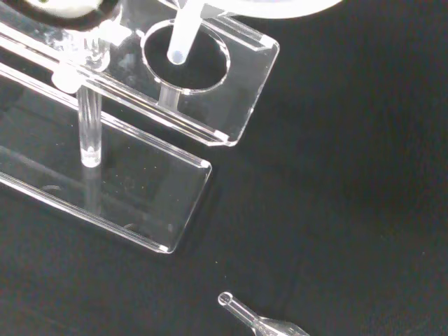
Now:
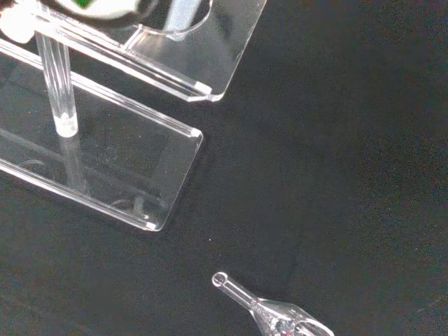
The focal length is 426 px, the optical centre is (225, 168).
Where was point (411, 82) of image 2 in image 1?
[402, 122]
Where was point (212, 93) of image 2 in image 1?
[229, 140]
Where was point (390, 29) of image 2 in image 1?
[383, 73]
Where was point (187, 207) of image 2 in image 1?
[196, 232]
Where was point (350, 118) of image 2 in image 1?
[345, 153]
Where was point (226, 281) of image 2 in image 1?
[231, 300]
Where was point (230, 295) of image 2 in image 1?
[234, 313]
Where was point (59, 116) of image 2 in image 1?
[86, 149]
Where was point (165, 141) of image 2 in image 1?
[177, 172]
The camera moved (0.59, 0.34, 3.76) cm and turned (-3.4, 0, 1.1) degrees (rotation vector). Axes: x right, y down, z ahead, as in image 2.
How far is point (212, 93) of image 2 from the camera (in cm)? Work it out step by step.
In image 1: (229, 140)
Lens distortion: small
Without the rotation = (229, 140) rotated by (3.4, 0, -1.1) degrees = (228, 114)
Shift in y = 114 - 93 = 21 px
Pixels from centre = 114 - 168 = -54 px
Depth = (focal length * move down - pixels from centre * move ahead) / shift = (426 * 0.34 - (-54) * 3.76) / 21 = (144.84 - (-203.04)) / 21 = 347.88 / 21 = 16.6 cm
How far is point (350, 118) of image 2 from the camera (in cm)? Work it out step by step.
In image 1: (345, 153)
Lens distortion: small
Without the rotation = (345, 153) rotated by (3.4, 0, -1.1) degrees = (345, 125)
Shift in y = 125 - 118 = 7 px, too small to triangulate
Depth by eye ≈ 41.6 cm
